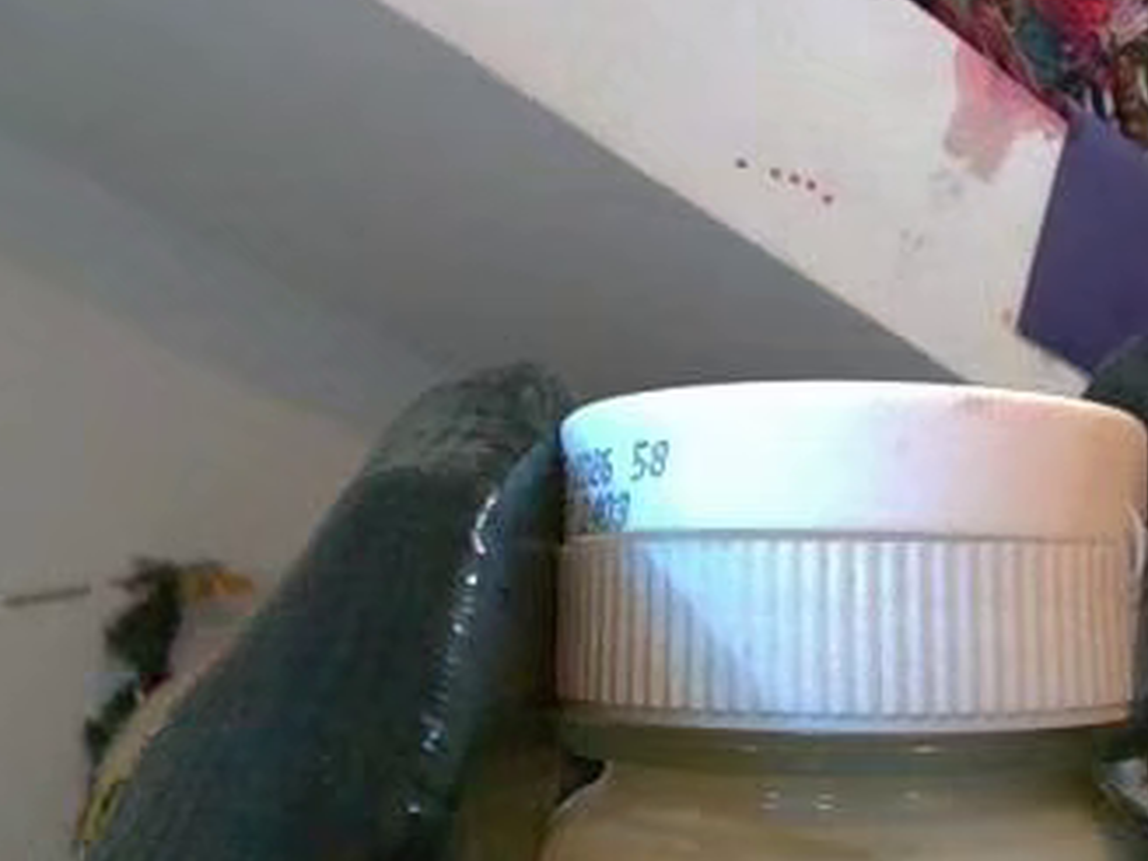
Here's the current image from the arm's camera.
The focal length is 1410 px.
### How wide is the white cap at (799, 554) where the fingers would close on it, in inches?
0.7 in

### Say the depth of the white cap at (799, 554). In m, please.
0.073 m

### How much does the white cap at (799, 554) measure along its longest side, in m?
0.031 m

